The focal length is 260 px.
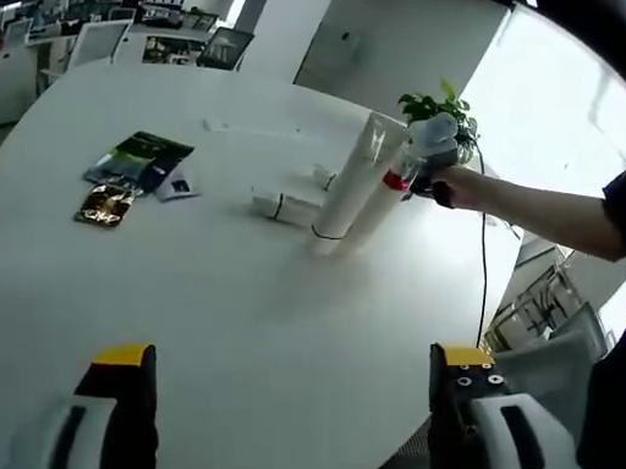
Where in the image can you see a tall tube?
(346, 187)

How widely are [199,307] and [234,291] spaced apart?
0.130 ft

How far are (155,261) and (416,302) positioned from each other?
341mm

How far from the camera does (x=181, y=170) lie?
1.072 feet

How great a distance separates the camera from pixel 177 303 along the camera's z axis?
205 millimetres

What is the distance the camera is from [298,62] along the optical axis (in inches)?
98.70

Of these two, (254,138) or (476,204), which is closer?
(476,204)

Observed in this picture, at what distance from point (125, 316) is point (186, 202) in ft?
0.549

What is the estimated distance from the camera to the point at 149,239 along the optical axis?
23.4 centimetres

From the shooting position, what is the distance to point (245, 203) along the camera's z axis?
0.339 meters

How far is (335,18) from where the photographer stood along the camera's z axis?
2.710 m

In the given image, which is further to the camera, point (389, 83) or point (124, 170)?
point (389, 83)

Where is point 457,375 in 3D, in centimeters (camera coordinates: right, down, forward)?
(5.7, 5.4, 7.7)

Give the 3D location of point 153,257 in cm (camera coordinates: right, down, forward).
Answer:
(-16.0, 2.3, 22.4)

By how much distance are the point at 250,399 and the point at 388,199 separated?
25.2cm

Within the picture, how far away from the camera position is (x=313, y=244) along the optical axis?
320 millimetres

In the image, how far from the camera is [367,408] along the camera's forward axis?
0.682 ft

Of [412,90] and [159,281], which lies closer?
[159,281]
